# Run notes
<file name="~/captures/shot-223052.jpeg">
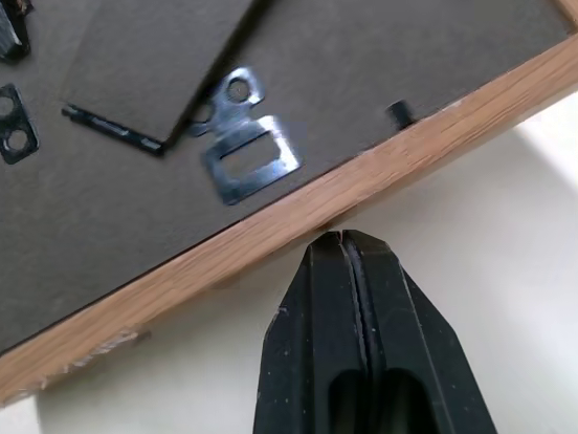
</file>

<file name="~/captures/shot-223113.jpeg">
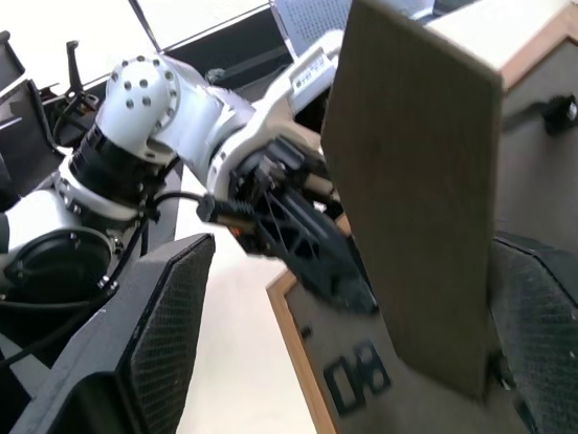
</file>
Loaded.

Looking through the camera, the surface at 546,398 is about 7.2 cm away.
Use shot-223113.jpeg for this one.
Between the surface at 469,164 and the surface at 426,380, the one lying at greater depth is the surface at 426,380.
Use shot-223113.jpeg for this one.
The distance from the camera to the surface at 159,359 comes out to 6.8 cm.
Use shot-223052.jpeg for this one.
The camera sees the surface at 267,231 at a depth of 9.2 cm.
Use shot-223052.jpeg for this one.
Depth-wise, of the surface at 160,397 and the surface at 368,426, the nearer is the surface at 368,426.
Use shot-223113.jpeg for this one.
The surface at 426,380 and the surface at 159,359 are 12.3 cm apart.
